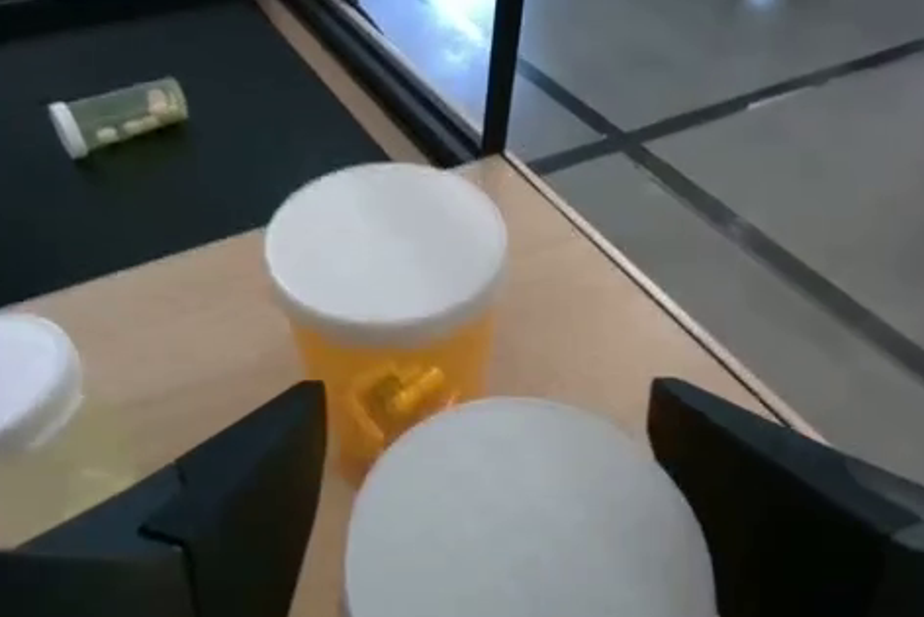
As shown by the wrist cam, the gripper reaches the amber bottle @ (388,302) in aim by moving up.
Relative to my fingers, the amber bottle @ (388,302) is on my left.
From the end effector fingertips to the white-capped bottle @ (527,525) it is 3 centimeters.
